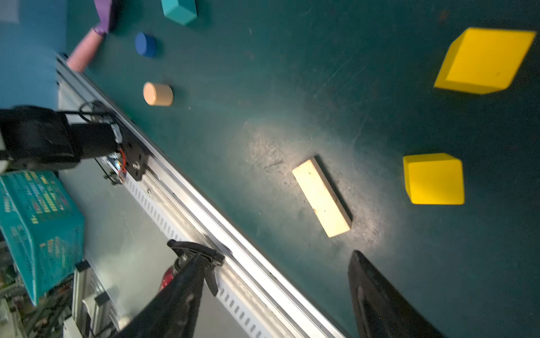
Q1. the move from the teal cube seen at (180, 12) to the smooth painted yellow cube seen at (486, 53) in camera left/right, up/down, forward/back? Roughly is fine.
A1. right by 0.25 metres, down by 0.11 metres, back by 0.12 metres

Q2. From the camera's view, compared with the tan cylinder seen at (156, 92), is the smooth painted yellow cube seen at (486, 53) right or left?
A2. right

Q3. Getting the smooth painted yellow cube seen at (486, 53) to the blue cylinder seen at (145, 41) means moving it which way on screen, right or left?
A3. left

Q4. vertically in the picture, does the tan cylinder seen at (156, 92) go down or up to reach the teal cube seen at (180, 12)?
A4. up

Q5. Relative to where the smooth painted yellow cube seen at (486, 53) is, is the blue cylinder seen at (145, 41) closer to the lens or farther from it?
A5. farther

Q6. If the gripper moves 0.1 metres forward, will its fingertips undershoot the tan cylinder seen at (156, 92)? True or false?
A6. true

